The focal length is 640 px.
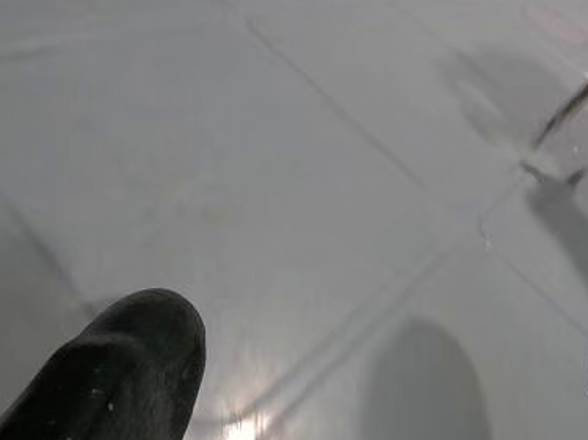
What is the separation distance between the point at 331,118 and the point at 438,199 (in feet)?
0.14

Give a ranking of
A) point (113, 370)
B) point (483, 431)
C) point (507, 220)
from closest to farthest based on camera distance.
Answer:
point (113, 370) → point (483, 431) → point (507, 220)

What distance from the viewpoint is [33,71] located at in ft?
0.54

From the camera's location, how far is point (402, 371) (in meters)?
0.13

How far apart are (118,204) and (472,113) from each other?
0.16m

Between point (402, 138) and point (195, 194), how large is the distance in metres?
0.09

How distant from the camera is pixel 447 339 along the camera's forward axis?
0.14 metres

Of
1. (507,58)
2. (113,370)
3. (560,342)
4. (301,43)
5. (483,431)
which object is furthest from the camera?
(507,58)

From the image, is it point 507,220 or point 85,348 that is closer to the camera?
point 85,348

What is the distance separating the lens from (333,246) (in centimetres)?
15.2

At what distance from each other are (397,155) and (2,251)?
0.12m

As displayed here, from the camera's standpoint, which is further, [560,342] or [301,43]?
[301,43]

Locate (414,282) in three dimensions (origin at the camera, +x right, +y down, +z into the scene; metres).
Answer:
(0.030, 0.015, 0.152)

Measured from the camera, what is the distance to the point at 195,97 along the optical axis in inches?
7.23

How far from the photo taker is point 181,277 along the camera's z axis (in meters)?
0.13

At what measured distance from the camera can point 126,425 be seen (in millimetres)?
71

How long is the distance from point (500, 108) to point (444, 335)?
0.15 meters

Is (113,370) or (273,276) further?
(273,276)

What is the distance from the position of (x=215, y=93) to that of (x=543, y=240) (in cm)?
10.7

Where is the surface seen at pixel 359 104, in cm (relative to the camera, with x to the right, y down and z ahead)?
(2.3, -3.9, 21.8)

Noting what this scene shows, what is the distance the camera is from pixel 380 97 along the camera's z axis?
0.743 ft

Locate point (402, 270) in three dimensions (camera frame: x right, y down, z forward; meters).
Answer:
(0.027, 0.012, 0.154)

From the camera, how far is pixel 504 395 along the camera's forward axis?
131mm
